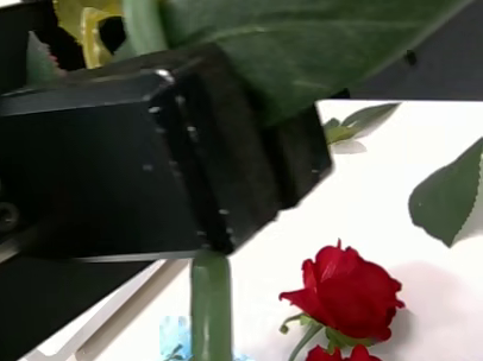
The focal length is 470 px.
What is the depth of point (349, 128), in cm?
57.9
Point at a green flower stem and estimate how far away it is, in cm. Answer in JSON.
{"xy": [309, 335], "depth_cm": 40.1}
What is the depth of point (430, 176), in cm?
44.3
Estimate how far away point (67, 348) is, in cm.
57.1
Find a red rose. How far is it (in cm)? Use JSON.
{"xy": [346, 292], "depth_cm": 34.5}
